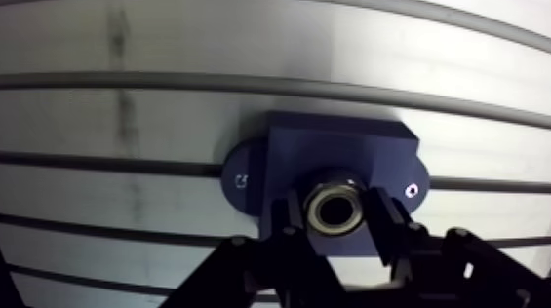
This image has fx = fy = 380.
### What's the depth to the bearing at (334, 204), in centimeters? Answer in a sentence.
The camera is separated from the bearing at (334, 204) by 17.7 centimeters.

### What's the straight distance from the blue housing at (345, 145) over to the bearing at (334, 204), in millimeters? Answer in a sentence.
The distance of the blue housing at (345, 145) from the bearing at (334, 204) is about 28 millimeters.

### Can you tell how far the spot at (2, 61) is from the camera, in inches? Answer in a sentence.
Looking through the camera, the spot at (2, 61) is about 6.6 inches away.

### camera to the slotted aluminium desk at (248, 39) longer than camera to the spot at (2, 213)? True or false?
False.

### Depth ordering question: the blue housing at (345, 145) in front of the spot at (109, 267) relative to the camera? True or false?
True.

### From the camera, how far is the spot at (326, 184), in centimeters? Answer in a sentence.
From where the picture was taken, the spot at (326, 184) is about 17.1 centimeters away.

